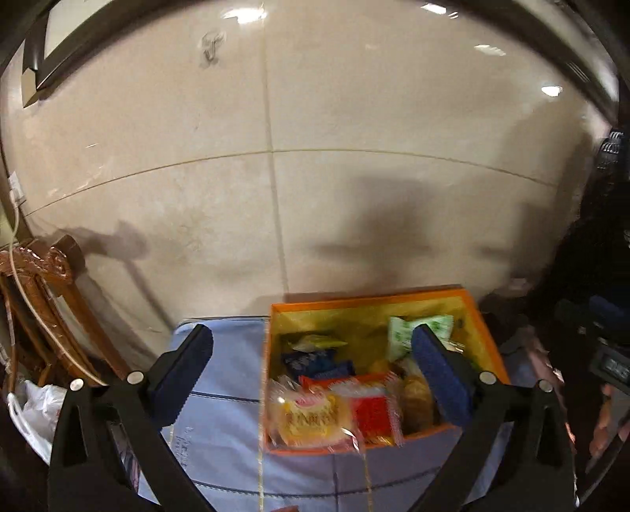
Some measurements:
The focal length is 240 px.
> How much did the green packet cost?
The photo doesn't show what the green packet cost, so I can't tell.
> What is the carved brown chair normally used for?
Sitting on
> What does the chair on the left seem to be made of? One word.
Wood
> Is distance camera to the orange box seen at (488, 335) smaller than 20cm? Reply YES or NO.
NO
